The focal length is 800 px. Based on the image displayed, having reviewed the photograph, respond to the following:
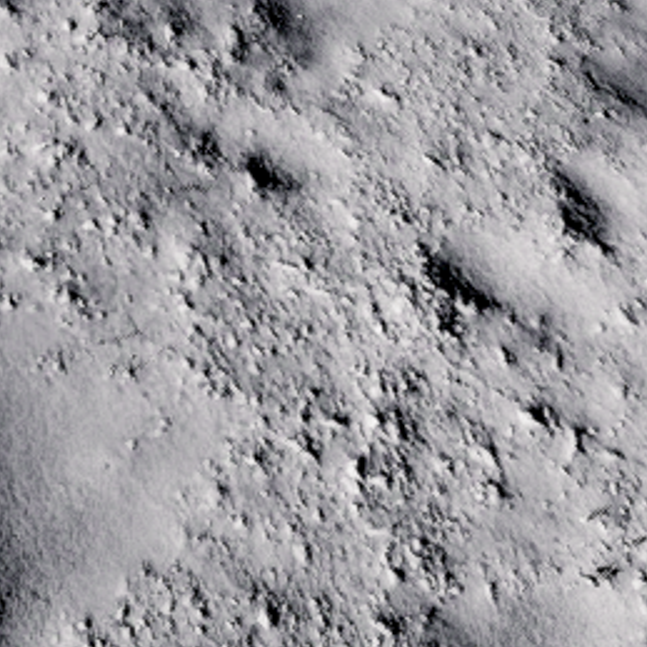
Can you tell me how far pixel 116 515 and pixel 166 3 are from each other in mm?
3596

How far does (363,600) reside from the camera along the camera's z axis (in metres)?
3.94

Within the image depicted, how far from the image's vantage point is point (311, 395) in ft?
14.4

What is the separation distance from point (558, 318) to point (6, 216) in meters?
3.27

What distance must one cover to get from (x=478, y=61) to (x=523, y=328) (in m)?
2.12

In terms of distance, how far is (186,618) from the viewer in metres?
3.64

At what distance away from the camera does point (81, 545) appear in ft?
11.9

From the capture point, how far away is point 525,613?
162 inches

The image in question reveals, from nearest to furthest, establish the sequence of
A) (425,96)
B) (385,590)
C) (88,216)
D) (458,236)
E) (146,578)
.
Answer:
(146,578) < (385,590) < (88,216) < (458,236) < (425,96)

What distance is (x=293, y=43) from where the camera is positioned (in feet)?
18.2

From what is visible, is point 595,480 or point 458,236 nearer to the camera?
point 595,480

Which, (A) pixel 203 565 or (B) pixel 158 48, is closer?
(A) pixel 203 565

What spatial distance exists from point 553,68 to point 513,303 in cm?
205

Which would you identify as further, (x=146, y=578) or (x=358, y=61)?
(x=358, y=61)

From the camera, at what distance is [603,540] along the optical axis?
4395 millimetres

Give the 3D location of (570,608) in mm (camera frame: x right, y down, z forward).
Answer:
(1180, 1411, 4188)

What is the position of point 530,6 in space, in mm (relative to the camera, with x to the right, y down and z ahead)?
(1482, -2370, 6303)

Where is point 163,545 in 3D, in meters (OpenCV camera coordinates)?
(-0.79, 1.07, 3.76)

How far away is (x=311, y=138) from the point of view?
5196 mm

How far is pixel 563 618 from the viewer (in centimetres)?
416

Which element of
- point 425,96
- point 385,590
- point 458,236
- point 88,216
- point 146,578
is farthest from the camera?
point 425,96

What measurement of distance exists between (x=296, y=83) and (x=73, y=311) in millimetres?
2260

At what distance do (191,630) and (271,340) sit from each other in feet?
5.24
